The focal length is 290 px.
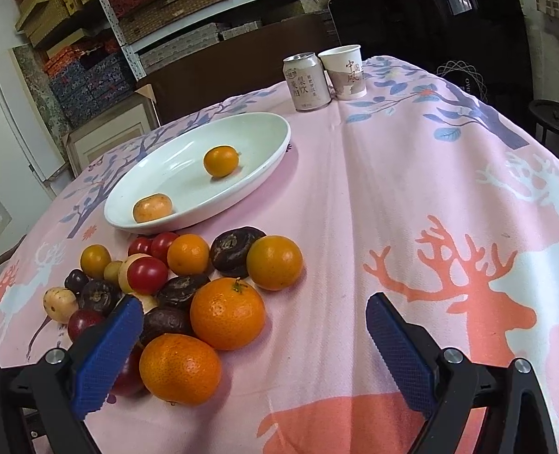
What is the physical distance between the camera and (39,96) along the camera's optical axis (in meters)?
1.055

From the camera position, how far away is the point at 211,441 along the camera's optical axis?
0.120m

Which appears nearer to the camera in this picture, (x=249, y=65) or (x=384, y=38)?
(x=384, y=38)

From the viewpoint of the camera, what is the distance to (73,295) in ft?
0.754

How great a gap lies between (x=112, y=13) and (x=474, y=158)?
145.9cm

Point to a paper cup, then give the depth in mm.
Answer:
(344,71), 393 mm

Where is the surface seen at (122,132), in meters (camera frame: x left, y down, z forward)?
(0.759, -0.461, 1.187)

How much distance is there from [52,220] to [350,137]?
22.37 inches

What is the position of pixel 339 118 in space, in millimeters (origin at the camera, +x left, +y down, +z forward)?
(-87, -153, 378)

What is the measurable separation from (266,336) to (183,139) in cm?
37.0

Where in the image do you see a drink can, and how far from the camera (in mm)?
(306,83), 407 mm

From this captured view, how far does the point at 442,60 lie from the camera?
0.884 meters

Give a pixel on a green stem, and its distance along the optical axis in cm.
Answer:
(238,285), 16.5 cm

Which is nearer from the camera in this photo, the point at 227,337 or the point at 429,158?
the point at 227,337

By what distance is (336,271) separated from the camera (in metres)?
0.189

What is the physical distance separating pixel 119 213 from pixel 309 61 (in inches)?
14.00

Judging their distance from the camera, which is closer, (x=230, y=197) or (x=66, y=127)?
(x=230, y=197)

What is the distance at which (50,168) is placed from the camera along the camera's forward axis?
1180 mm

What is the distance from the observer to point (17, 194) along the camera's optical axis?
970 mm

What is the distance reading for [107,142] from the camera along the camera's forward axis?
121.5cm
